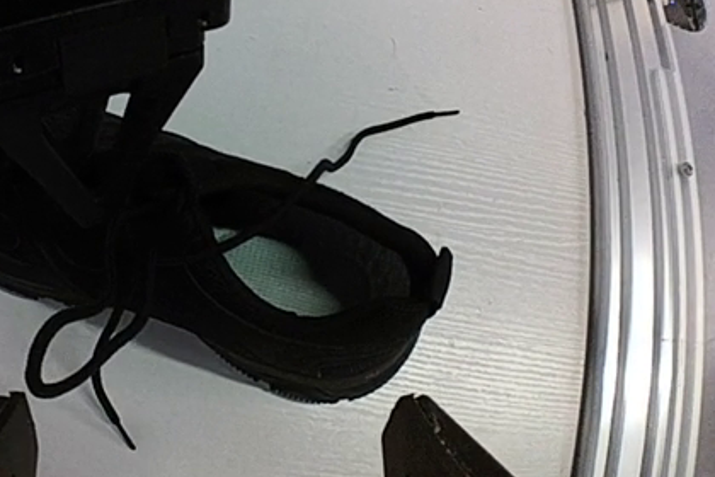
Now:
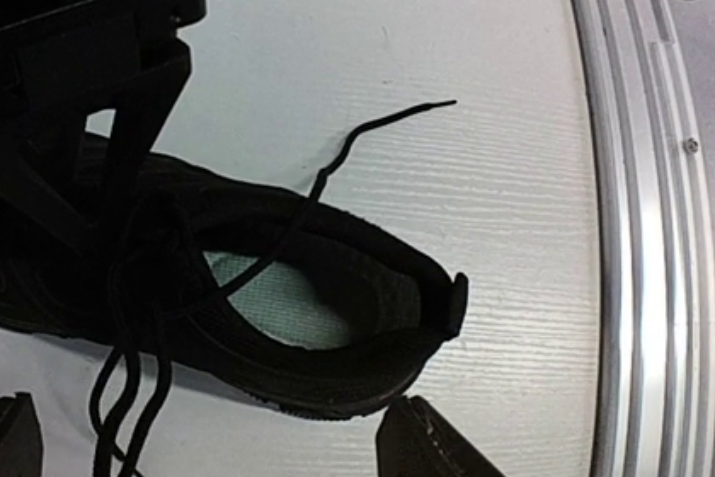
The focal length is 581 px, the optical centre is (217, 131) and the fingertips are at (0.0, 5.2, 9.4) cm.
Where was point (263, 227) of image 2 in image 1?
[262, 203]
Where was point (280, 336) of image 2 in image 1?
[274, 300]
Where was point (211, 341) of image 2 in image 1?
[206, 297]
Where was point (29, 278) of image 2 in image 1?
[42, 235]
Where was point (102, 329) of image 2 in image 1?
[107, 287]
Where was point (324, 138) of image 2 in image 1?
[330, 138]
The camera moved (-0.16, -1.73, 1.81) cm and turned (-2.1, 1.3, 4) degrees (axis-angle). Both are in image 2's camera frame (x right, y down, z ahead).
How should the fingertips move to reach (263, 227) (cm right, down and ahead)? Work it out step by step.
Same point in image 1: (262, 203)
Lens distortion: small
With the camera's turn undone = (262, 203) rotated by (2.1, -1.3, -4) degrees = (253, 179)
Shift in y = 179 − 227 = -48 px
Pixels from centre = 179 − 131 = 48 px
Depth = (focal length × move down − pixels from centre × move ahead) ÷ shift = (581 × (-1.73) − 48 × 1.81) ÷ (-48) = (-1005.13 − 86.88) ÷ (-48) = -1092.01 ÷ (-48) = 22.8 cm
Right of the camera = (x − centre x) × depth ÷ focal length = (263 − 217) × 22.8 ÷ 581 = 1.8 cm
Down from the camera = (y − centre y) × depth ÷ focal length = (227 − 131) × 22.8 ÷ 581 = 3.8 cm
From the fingertips = (right, down, depth) − fingertips = (1.8, 3.8, 22.8) − (0.0, 5.2, 9.4) = (1.8, -1.4, 13.4) cm
If I closed now, would that point be between the fingertips? no
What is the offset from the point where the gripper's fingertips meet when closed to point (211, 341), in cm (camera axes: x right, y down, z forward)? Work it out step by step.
Same point in image 1: (206, 297)
Lens distortion: too large to triangulate
Depth ≈ 19.2 cm
Right of the camera ≈ -0.2 cm
Down from the camera ≈ 7.3 cm
From the fingertips = (right, down, depth) − fingertips = (-0.2, 7.3, 19.2) − (0.0, 5.2, 9.4) = (-0.2, 2.1, 9.8) cm
If I closed now, would that point be between the fingertips? no
